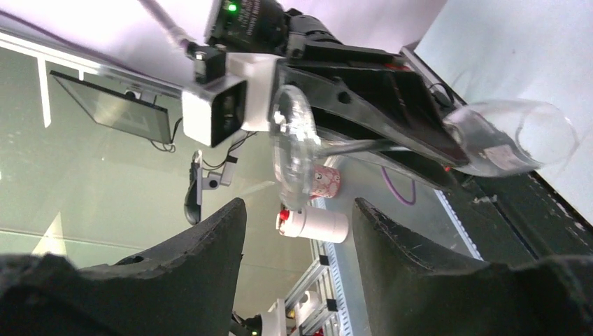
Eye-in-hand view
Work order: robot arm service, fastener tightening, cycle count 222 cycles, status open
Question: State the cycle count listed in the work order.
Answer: 222 cycles

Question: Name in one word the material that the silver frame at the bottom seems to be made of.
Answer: metal

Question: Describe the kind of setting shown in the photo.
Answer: an indoor robotics workspace

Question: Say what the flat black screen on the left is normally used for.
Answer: displaying images or information

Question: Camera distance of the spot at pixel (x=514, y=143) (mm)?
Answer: 190 mm.

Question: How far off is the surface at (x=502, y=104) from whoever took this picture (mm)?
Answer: 202 mm.

